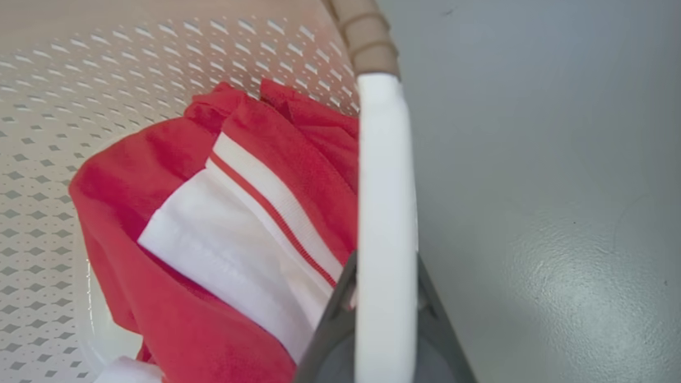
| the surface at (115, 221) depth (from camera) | 19.0cm |
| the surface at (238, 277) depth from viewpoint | 17.9cm |
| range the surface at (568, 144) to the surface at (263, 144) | 15.8cm |
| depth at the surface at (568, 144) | 20.8cm |
